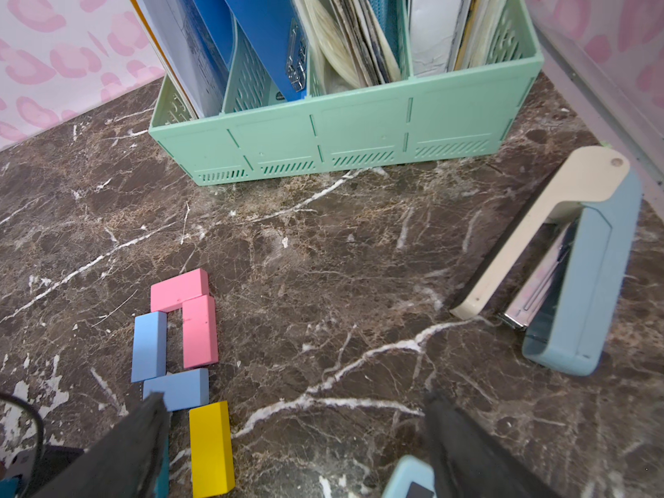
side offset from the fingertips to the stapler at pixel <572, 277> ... Right 184 millimetres
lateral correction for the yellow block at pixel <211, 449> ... Left 70 millimetres
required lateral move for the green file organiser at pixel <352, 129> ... Right
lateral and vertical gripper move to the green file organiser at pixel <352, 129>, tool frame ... Right 50 millimetres, then up 66 millimetres
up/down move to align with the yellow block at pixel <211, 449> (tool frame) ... Down 153 millimetres
